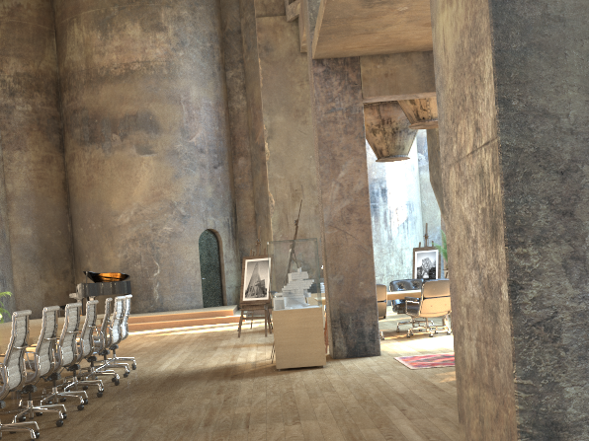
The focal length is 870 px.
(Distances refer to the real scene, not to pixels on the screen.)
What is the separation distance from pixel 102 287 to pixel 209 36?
8.20m

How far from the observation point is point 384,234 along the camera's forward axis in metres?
25.0

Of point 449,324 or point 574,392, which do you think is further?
point 449,324

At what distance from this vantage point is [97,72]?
81.9ft

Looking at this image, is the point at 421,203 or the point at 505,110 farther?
the point at 421,203

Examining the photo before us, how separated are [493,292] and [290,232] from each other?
1446 centimetres

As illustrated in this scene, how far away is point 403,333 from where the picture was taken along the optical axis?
14.4 m

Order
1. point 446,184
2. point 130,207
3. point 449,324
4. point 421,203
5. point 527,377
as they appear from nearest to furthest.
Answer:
point 527,377
point 446,184
point 449,324
point 130,207
point 421,203

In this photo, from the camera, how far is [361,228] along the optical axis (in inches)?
442

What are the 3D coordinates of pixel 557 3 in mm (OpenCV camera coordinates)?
(1044, -856, 3578)

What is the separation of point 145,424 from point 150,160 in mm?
18212

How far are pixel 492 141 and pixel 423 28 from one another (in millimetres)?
6961

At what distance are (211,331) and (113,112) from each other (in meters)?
8.76

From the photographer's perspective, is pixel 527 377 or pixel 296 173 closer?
pixel 527 377

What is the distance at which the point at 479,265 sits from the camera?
155 inches

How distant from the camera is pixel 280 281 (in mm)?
52174

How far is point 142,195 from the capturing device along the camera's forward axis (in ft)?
80.6

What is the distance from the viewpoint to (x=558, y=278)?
351 centimetres

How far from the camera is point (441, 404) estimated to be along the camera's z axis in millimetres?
6924

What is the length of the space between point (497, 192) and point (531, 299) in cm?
45

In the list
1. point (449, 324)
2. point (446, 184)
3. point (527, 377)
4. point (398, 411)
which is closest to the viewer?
point (527, 377)

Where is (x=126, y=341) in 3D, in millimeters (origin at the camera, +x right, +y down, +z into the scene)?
(-3458, 2491, 17585)

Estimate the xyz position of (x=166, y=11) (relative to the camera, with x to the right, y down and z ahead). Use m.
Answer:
(-3.63, -5.88, 25.11)
